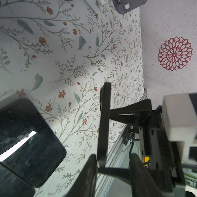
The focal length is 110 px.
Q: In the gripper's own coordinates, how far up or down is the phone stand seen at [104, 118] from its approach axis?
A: up: 3.4 centimetres
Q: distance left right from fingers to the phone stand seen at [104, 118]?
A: left: 0.7 centimetres
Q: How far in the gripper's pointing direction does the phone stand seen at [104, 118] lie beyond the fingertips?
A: 0.9 centimetres
